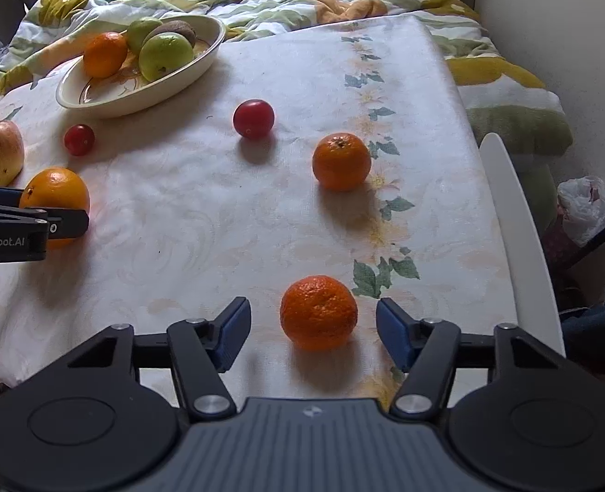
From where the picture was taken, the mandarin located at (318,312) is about 0.145 m away.
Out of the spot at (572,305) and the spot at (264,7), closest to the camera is the spot at (572,305).
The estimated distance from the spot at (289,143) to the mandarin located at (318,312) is 0.141 m.
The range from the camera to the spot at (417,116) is 0.245 m.
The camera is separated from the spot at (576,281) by 0.599 m.
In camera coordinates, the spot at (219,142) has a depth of 0.245 m.
